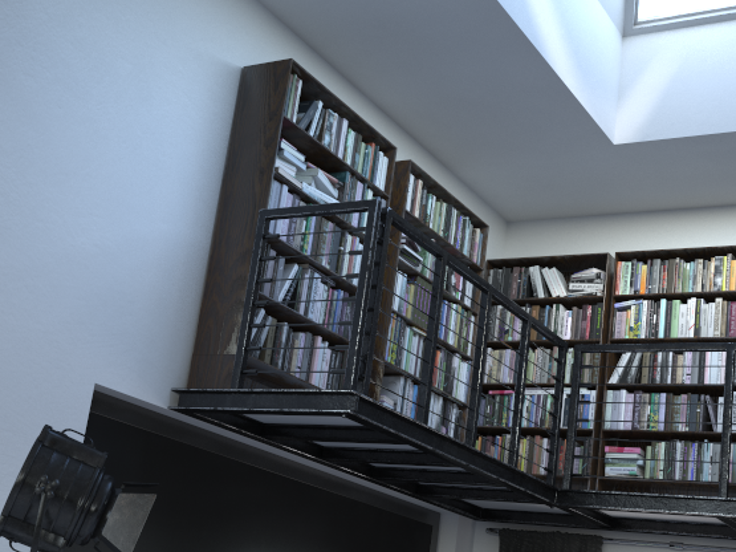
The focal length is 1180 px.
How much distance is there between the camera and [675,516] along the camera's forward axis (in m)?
6.80

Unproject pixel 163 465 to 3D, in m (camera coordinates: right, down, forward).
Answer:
(-0.93, 0.86, 5.28)

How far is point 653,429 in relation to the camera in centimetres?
702

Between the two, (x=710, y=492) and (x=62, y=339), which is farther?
(x=710, y=492)

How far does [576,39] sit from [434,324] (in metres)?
2.03

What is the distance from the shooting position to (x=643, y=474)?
707 centimetres

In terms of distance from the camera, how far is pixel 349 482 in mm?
6600

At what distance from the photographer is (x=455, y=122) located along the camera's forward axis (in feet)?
22.6

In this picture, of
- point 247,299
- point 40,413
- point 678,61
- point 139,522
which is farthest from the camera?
point 678,61

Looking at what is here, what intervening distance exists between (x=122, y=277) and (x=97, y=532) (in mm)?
1505

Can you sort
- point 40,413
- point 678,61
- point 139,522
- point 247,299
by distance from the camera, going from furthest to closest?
point 678,61 → point 247,299 → point 40,413 → point 139,522

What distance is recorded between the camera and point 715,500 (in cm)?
605

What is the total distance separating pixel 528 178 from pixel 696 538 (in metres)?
2.43

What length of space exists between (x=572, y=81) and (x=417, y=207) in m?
1.09

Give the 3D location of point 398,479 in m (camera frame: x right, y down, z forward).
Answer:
(0.17, 1.11, 6.39)

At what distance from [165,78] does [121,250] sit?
83 centimetres

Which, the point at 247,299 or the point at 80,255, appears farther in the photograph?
the point at 247,299

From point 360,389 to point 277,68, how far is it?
5.57 ft

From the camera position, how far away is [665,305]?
23.7 feet

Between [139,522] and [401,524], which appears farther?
[401,524]

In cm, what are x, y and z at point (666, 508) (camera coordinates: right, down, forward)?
(157, 122, 616)

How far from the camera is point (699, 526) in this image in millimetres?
6909

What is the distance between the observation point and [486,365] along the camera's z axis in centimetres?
773
